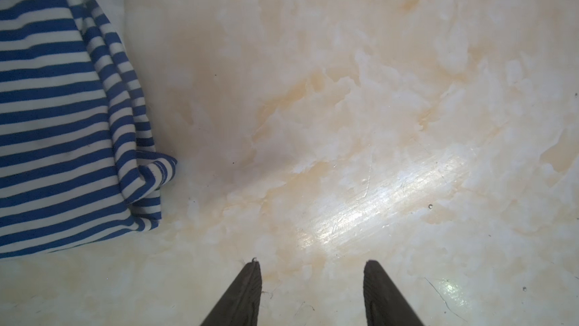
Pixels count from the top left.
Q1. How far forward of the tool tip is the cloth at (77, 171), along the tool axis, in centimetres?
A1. About 4.2 cm

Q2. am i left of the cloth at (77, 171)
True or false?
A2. False

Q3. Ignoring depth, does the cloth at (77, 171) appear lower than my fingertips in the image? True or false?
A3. False

